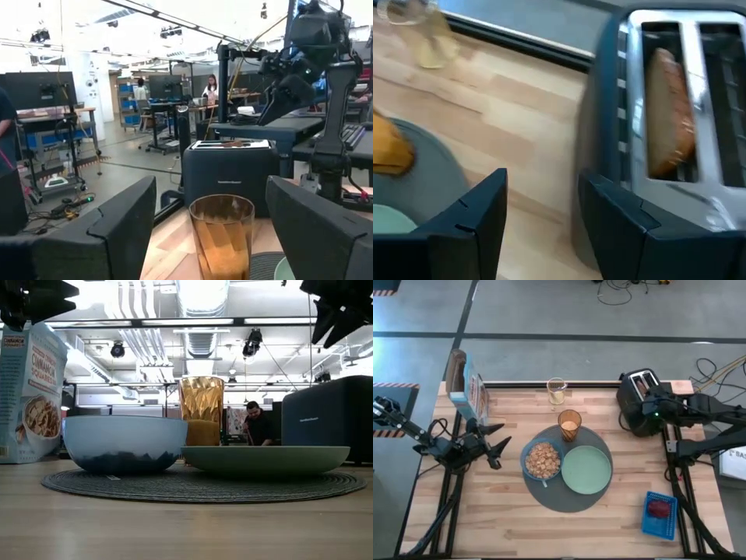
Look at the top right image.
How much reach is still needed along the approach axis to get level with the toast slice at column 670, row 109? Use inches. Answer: 3.3
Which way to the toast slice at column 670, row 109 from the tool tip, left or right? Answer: right
